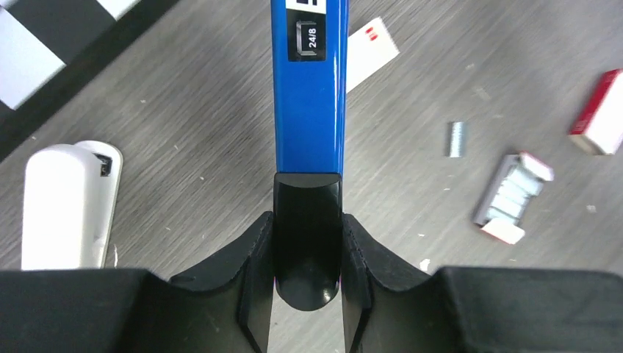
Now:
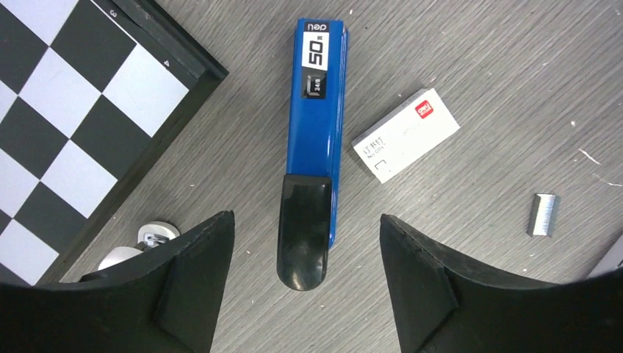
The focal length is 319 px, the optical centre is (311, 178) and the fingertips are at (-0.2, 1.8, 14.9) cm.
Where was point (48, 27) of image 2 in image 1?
out of view
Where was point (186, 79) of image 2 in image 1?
out of view
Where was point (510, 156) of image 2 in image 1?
[432, 89]
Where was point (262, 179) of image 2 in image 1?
[222, 98]
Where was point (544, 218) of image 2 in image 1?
[458, 143]
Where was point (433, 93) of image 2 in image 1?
[378, 22]
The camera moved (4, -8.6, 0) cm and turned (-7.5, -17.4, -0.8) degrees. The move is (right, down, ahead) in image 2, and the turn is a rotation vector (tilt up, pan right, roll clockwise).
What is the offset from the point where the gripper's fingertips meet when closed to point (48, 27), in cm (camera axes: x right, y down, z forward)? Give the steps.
Match in image 1: out of view, so can't triangulate
Depth by eye ~ 16.6 cm
Right of the camera ~ -13.9 cm
Down from the camera ~ -8.0 cm
From the fingertips = (right, down, depth) - fingertips = (-13.9, -8.0, 16.6) - (-0.2, 1.8, 14.9) = (-13.7, -9.8, 1.7) cm
Would the fingertips close on that exact spot? no
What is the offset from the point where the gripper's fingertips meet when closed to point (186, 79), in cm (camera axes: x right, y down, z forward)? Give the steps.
Match in image 1: out of view, so can't triangulate
Depth by eye ~ 16.9 cm
Right of the camera = (x - centre x) * depth / focal length = (186 - 311) * 16.9 / 319 = -6.6 cm
Down from the camera = (y - centre y) * depth / focal length = (79 - 178) * 16.9 / 319 = -5.2 cm
From the fingertips = (right, down, depth) - fingertips = (-6.6, -5.2, 16.9) - (-0.2, 1.8, 14.9) = (-6.4, -7.0, 2.0) cm
Would the fingertips close on that exact spot? no
